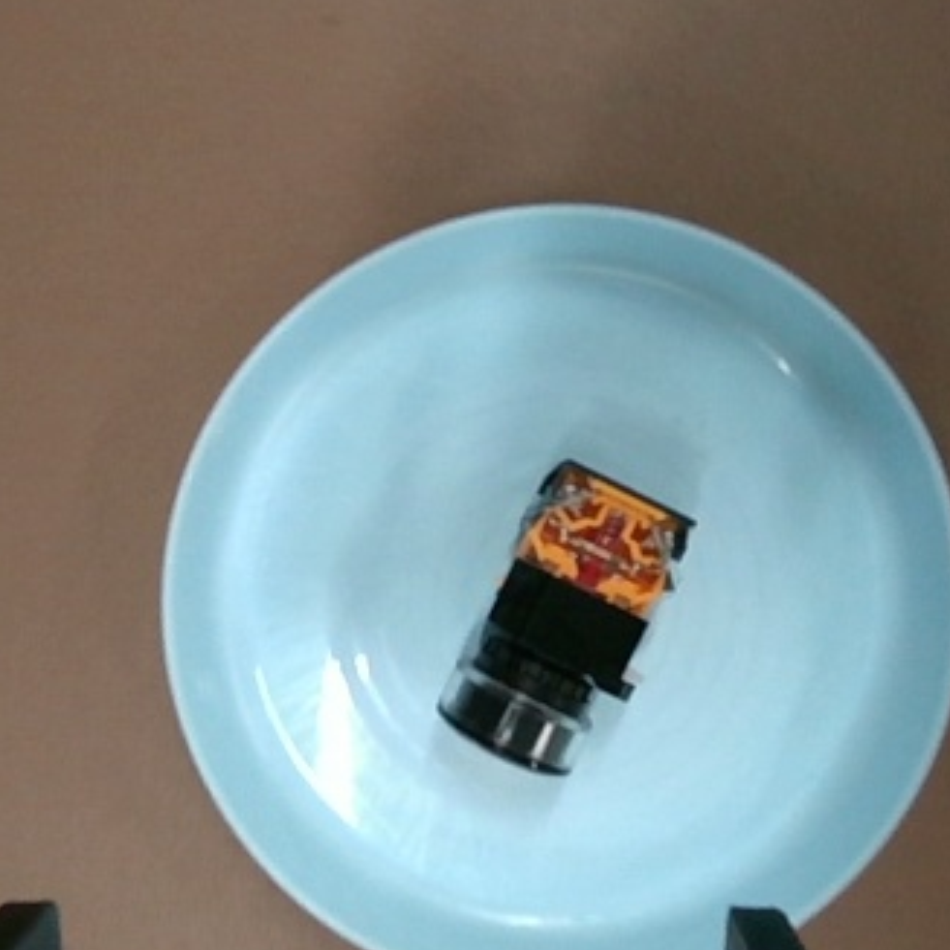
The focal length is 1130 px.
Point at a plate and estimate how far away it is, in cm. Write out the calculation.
Position in the image: (370, 707)
Opposite edges: (213, 797), (910, 407)
Span in the image = sqrt((910 - 213)^2 + (797 - 407)^2) = 799 px
True span ≈ 18.6 cm
Distance = focal length * true span / span in the image = 1130 * 18.6 / 799 = 26.3 cm
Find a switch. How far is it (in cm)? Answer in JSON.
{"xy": [573, 611], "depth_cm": 24.7}
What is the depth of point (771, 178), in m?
0.27
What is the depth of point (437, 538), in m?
0.28
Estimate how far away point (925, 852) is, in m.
0.28
